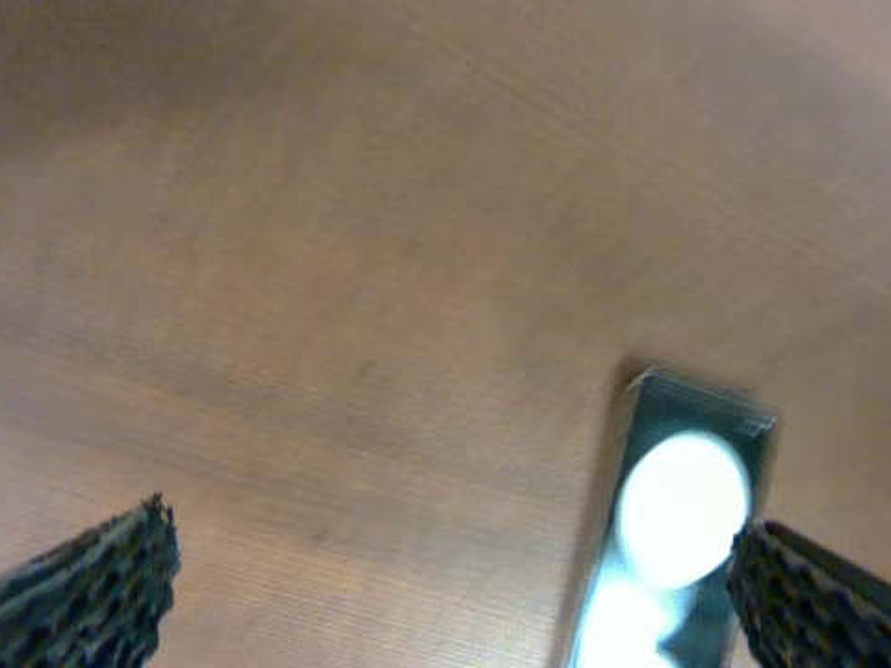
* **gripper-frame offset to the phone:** right by 0.072 m, down by 0.130 m, forward by 0.093 m
